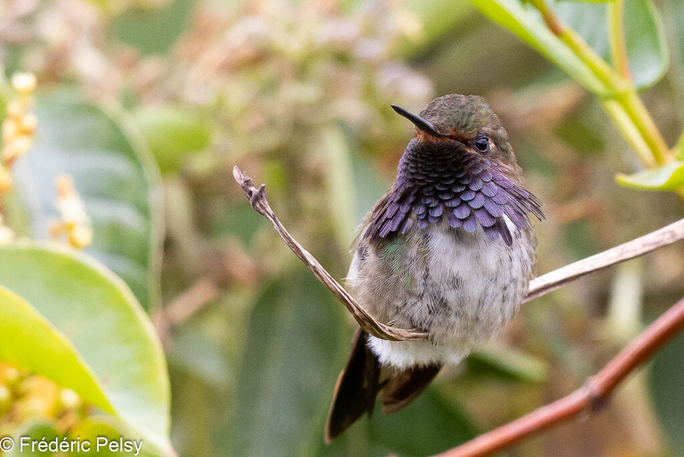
Can you tell how far the green leaf located at (98, 188) is from the camera?
24.9 cm
Can you tell how far the surface at (268, 374) is from the camera?
30.4 cm
Can you tell how far the hummingbird located at (437, 255) is from the camera?
19.2 cm
Can you tell how far the surface at (46, 389) is from the camera?
19.6 cm
